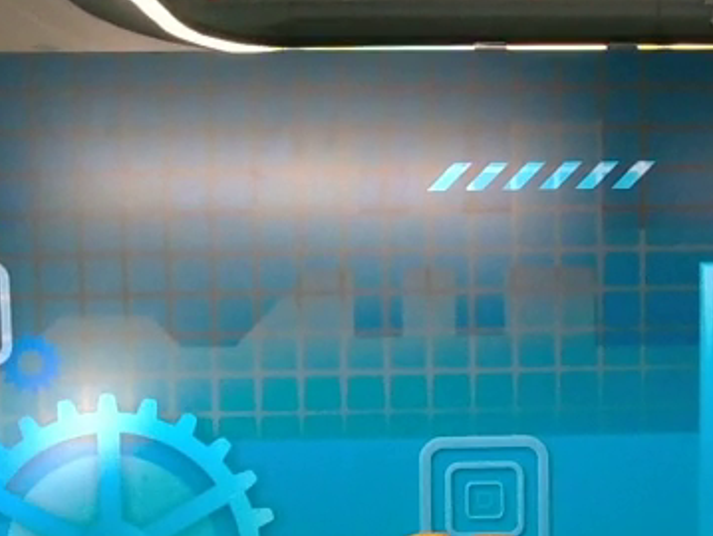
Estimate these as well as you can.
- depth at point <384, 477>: 67.8cm.
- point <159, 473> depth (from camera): 69.7cm.
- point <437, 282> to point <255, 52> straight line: 25.0cm.
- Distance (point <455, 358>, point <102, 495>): 33.1cm.
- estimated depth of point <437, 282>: 67.1cm.
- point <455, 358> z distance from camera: 67.0cm.
